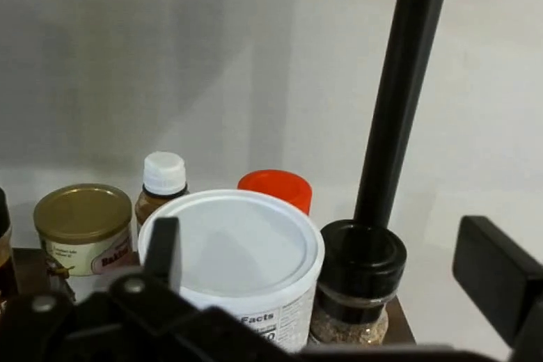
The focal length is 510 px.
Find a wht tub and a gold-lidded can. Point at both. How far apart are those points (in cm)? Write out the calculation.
Wht tub: at (234, 242), depth ≈ 28.9 cm
Gold-lidded can: at (82, 218), depth ≈ 36.6 cm
Gap across the image ≈ 10.8 cm
Depth gap = 36.6 − 28.9 = 7.7 cm
Total distance = √(gap across the image² + depth gap²) = √(10.8² + 7.7²) = 13.3 cm
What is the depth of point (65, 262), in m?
0.360
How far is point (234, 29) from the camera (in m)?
0.495
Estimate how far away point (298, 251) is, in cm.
28.2
